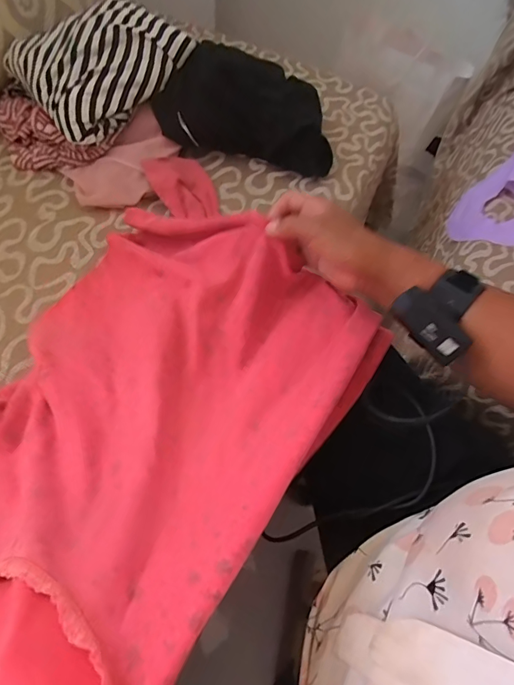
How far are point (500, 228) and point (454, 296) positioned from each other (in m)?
0.348

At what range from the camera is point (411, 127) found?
38.15 inches

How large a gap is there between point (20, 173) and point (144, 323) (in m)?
0.313

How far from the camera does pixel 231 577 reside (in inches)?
10.12

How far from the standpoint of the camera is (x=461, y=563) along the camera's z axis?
0.250 meters

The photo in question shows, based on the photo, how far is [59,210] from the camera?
558mm

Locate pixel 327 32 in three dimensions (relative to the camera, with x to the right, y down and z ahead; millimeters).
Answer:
(175, -768, 1093)

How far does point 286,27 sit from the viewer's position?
1.210 m

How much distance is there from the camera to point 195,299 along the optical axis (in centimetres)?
45.0

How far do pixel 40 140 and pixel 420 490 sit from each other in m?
0.621

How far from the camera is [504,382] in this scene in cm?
37.1

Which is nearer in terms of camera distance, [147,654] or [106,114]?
[147,654]

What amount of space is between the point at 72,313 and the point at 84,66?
32.4 cm

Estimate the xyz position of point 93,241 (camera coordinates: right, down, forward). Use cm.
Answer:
(-20.0, -12.3, 53.5)

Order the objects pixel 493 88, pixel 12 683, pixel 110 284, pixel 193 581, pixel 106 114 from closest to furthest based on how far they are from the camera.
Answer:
pixel 12 683
pixel 193 581
pixel 110 284
pixel 106 114
pixel 493 88

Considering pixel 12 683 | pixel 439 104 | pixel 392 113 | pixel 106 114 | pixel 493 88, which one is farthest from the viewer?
pixel 439 104

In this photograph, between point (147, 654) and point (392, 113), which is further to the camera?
point (392, 113)

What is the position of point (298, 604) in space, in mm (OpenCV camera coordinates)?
(68, 433, 698)

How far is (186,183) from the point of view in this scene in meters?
0.568

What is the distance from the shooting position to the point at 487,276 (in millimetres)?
588

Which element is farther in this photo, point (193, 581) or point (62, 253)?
point (62, 253)

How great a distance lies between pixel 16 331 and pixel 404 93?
88.4cm

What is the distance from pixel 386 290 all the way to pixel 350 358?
82mm
